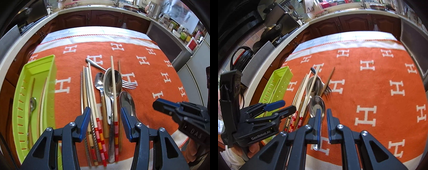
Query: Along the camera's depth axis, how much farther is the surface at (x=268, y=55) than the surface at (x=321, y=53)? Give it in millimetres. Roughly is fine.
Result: 102
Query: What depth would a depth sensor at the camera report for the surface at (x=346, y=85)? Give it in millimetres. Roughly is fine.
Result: 205
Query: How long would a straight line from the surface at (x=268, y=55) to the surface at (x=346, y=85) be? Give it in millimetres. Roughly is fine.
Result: 546
